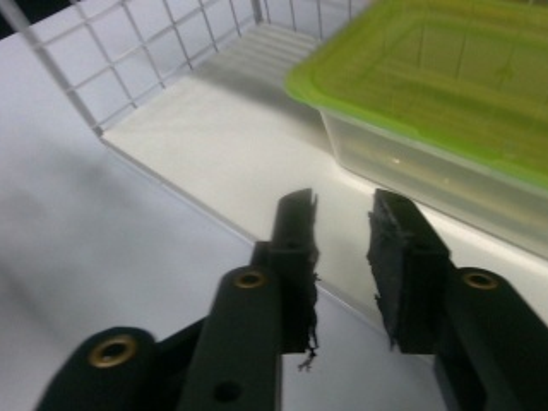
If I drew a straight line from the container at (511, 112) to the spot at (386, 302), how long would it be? About 16.3cm
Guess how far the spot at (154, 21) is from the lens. About 35.3cm
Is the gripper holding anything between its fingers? No, there is nothing between the gripper's fingers.
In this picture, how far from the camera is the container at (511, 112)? About 18.9cm
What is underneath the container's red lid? The lid is green, not red; its base is clear.
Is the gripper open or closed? The gripper is open, with a gap between its two fingers.
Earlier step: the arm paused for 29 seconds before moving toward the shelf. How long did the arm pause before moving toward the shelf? The arm paused for 29 seconds.
